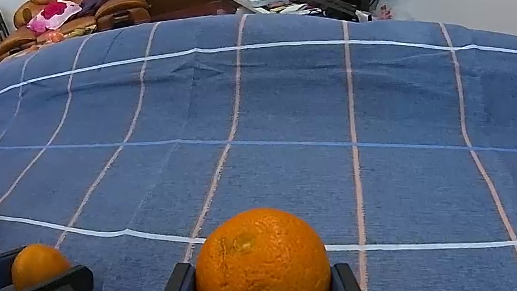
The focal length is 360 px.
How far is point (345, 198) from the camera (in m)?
0.203
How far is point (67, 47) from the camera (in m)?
0.337
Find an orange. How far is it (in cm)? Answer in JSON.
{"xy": [263, 266], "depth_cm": 10.2}
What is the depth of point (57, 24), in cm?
263.4
